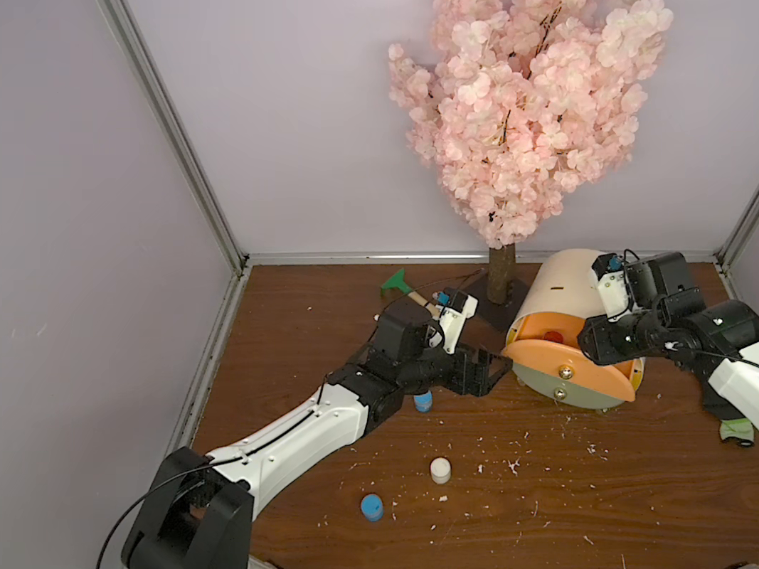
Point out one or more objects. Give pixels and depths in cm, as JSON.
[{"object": "pink cherry blossom tree", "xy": [524, 97], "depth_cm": 64.1}]
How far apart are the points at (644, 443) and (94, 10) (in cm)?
116.1
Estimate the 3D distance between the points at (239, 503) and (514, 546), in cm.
52.8
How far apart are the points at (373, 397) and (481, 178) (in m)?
0.35
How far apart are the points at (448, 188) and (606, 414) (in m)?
0.53
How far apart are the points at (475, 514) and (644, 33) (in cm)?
73.8
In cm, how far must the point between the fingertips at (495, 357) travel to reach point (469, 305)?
11.4
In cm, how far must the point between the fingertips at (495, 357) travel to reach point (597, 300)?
19.1
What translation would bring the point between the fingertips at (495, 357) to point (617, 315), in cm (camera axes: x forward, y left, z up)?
-14.3, -14.7, 7.0
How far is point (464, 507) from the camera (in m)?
0.86
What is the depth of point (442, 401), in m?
0.98
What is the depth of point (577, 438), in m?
0.94
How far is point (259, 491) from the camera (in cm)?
46.3
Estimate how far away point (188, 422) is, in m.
1.01
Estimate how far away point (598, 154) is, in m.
0.70
